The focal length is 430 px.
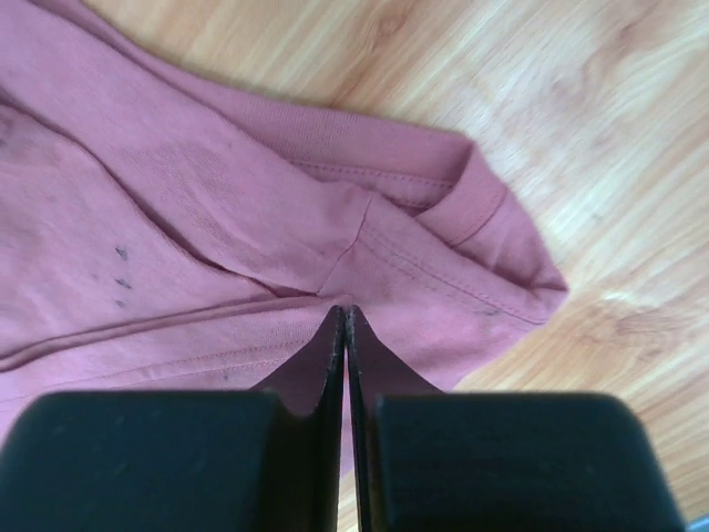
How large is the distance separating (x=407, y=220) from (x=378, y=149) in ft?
0.086

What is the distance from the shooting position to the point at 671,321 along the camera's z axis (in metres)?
0.163

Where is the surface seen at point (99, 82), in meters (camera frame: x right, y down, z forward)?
(-0.086, -0.063, 0.146)

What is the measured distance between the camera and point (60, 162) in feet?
0.522

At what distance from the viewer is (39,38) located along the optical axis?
0.466 feet

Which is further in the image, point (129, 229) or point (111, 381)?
point (111, 381)

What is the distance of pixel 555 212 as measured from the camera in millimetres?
151

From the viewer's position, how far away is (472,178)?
14.5 centimetres

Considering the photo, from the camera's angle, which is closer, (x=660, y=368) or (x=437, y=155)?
(x=437, y=155)

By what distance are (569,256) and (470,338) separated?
0.048m

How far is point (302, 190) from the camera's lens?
152 mm

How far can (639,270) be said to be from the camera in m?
0.156

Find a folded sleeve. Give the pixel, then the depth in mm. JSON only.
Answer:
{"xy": [487, 233], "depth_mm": 152}

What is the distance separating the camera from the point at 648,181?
143 mm

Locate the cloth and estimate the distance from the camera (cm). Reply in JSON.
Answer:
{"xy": [223, 212], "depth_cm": 15.9}

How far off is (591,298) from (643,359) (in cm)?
3.8

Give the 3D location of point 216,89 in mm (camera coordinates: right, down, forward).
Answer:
(-45, -59, 143)

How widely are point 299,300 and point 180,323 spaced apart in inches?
2.19

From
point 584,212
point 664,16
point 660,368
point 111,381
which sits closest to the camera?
point 664,16
